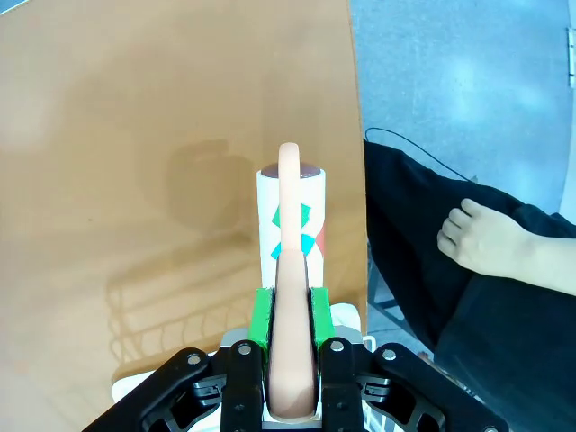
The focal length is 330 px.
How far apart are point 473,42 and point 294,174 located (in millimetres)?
1698

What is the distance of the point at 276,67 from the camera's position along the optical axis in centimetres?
24.5

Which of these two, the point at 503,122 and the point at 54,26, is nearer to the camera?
the point at 54,26

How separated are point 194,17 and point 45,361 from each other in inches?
14.49

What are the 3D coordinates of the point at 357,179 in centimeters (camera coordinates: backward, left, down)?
(-31.7, -7.0, -4.1)

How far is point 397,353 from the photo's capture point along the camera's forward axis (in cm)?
10.2

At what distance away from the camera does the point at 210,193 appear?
0.27 m

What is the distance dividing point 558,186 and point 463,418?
3205 mm

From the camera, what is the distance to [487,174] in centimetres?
166.8

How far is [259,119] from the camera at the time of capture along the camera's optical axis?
0.26 m

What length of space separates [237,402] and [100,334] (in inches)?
10.61

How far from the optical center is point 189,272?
0.949 feet

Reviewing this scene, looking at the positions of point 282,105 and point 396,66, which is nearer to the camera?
point 282,105

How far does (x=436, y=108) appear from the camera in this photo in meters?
1.35

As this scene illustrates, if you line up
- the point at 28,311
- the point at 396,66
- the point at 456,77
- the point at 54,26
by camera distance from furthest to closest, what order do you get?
the point at 456,77 > the point at 396,66 > the point at 28,311 > the point at 54,26

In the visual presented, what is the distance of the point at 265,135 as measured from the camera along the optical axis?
0.27m

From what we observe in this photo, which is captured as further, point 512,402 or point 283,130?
point 512,402

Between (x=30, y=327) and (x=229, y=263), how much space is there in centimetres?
22.5

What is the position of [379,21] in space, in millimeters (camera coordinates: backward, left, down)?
(-1085, -363, -788)

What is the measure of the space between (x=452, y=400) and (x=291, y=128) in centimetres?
23.9

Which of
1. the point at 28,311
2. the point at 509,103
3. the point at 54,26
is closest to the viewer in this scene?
the point at 54,26

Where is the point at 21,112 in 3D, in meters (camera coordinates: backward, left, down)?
(-0.180, 0.204, -0.083)

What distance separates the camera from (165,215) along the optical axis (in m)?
0.26
